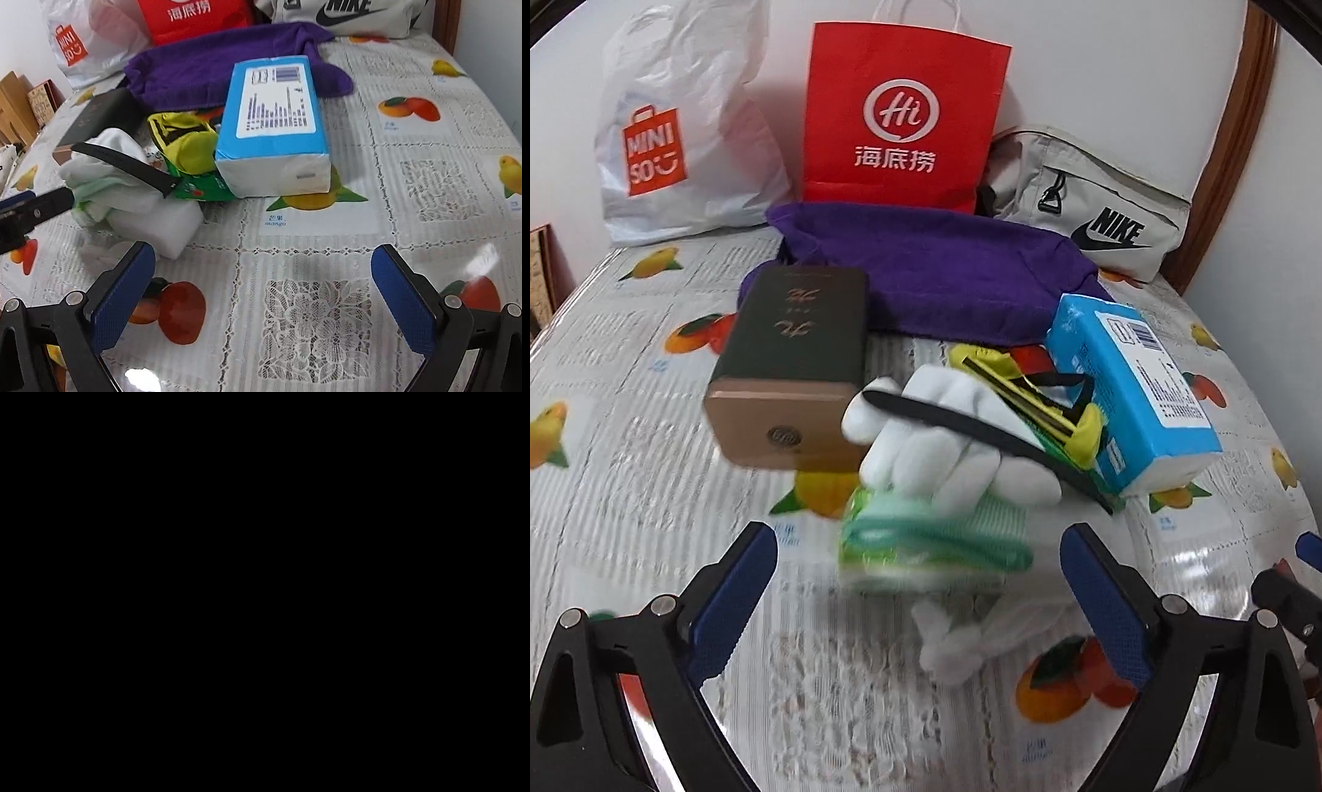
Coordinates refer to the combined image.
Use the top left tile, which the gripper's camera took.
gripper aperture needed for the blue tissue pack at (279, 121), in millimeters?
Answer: About 86 millimeters across.
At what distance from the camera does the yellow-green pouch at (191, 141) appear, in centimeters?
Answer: 22.5 centimeters from the camera.
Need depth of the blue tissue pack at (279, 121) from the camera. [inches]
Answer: It's about 8.2 inches away.
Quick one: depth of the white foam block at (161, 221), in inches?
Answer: 7.4 inches.
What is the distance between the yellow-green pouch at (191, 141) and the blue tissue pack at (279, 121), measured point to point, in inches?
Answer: Approximately 3.2 inches.
